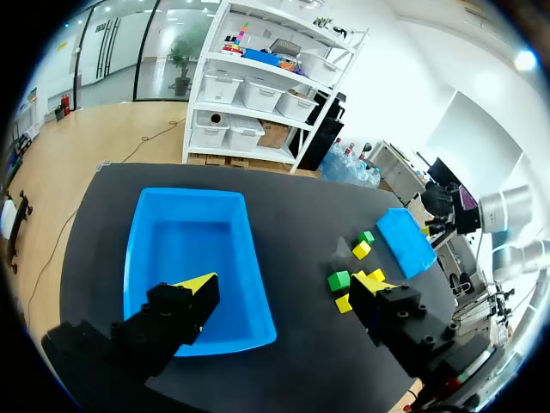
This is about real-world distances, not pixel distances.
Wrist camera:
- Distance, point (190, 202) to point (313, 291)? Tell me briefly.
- Looks like 0.9 feet.
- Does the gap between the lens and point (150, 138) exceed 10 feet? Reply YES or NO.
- NO
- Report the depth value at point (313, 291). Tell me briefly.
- Close to 1.0 feet.
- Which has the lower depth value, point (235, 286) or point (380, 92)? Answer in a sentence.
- That would be point (235, 286).
